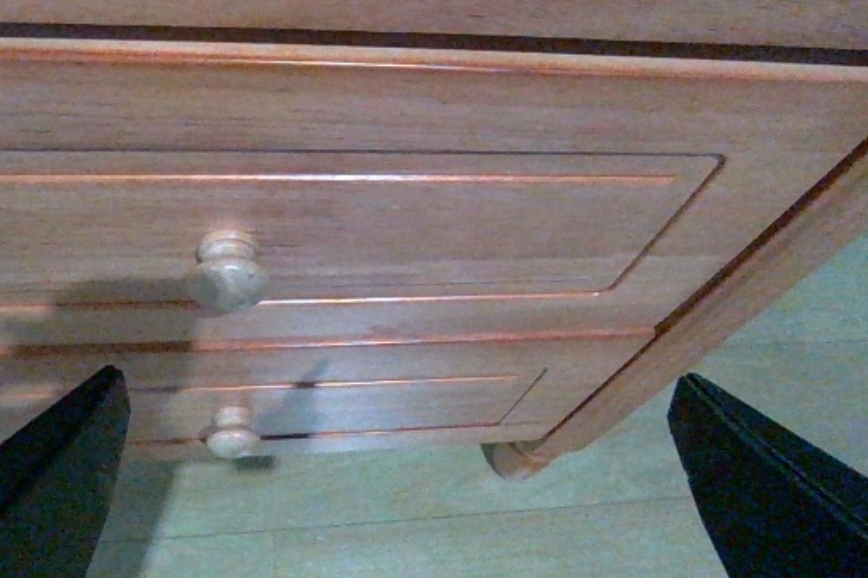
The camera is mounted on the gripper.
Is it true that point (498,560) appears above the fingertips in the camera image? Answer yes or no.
No

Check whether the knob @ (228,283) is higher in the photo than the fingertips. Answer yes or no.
Yes

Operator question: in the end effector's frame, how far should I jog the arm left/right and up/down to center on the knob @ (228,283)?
Left 39 mm, down 34 mm

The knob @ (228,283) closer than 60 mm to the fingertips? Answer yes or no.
No

